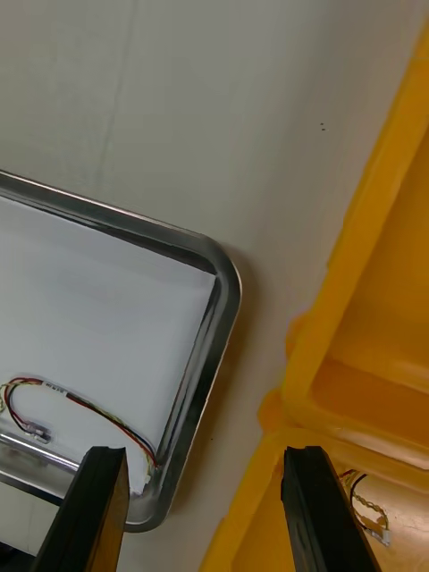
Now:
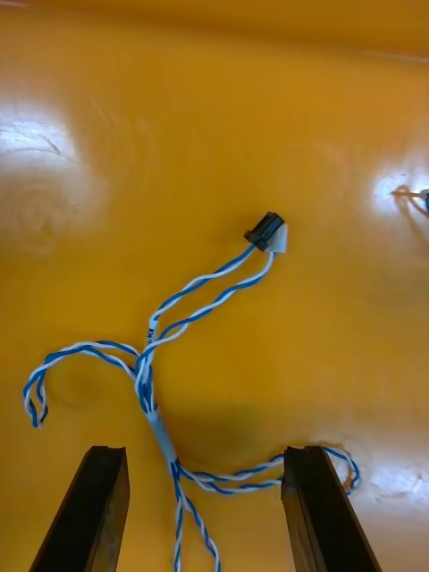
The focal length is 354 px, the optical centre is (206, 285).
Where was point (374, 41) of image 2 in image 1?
out of view
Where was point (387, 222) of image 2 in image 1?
out of view
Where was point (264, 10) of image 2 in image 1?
out of view
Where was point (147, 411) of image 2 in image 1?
out of view
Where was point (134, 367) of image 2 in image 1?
out of view
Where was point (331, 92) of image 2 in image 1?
out of view
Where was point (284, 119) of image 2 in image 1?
out of view
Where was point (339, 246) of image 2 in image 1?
out of view
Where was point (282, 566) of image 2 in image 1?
out of view
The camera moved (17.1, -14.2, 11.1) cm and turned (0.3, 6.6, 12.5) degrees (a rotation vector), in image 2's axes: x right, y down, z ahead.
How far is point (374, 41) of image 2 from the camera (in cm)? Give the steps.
Same point in image 1: out of view, so can't triangulate
Estimated depth ≈ 9.4 cm
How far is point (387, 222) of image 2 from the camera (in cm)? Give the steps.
Same point in image 1: out of view, so can't triangulate
Estimated depth ≈ 10.5 cm
